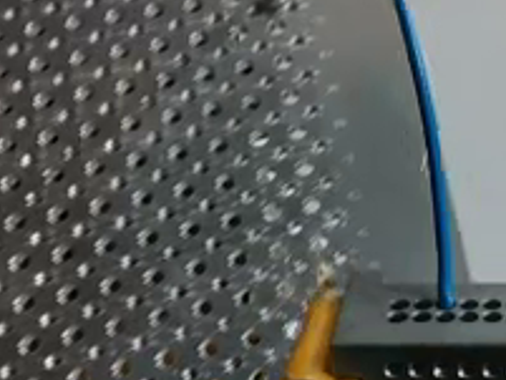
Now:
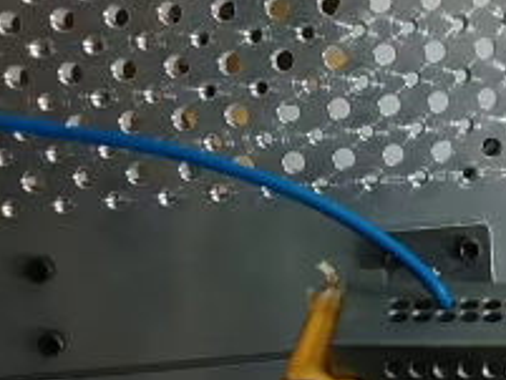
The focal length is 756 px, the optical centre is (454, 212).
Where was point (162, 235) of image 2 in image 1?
out of view
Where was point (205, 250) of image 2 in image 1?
out of view
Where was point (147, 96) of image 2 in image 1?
out of view
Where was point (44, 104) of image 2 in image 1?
out of view
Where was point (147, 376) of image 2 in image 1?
out of view
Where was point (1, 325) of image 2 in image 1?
out of view
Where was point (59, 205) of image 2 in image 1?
out of view
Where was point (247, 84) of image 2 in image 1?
out of view
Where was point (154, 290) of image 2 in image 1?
out of view
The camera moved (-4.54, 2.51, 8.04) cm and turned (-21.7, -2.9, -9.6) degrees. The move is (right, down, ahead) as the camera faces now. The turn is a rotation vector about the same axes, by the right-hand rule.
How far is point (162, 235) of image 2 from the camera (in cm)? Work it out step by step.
Same point in image 1: out of view, so can't triangulate
Depth by eye ≈ 30.3 cm
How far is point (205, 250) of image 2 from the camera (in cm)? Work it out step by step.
Same point in image 1: out of view, so can't triangulate
Depth by eye ≈ 30.5 cm
